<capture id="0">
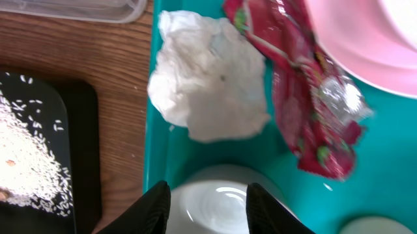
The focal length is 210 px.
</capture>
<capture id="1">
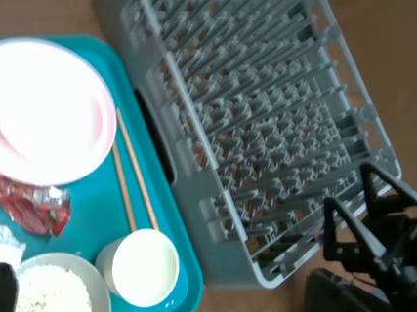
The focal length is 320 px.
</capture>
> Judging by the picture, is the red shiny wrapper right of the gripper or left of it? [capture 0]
Right.
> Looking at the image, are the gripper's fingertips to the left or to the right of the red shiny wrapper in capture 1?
Right.
